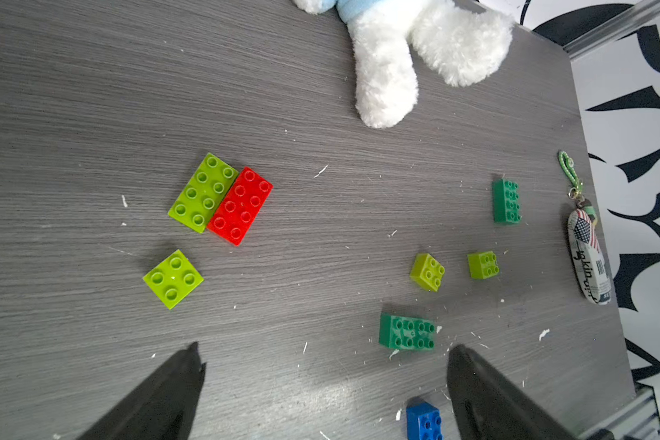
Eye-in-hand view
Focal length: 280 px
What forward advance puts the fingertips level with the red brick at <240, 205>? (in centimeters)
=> 16.3 centimeters
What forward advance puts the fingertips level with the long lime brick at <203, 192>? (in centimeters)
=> 16.4 centimeters
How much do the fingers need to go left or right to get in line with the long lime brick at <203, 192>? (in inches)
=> left 4.1 inches
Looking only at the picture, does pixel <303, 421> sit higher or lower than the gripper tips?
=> lower
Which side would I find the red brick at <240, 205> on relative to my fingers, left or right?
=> left
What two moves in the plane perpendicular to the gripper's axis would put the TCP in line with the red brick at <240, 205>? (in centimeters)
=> left 7.2 centimeters, down 2.4 centimeters
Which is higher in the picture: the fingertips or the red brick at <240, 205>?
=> the red brick at <240, 205>
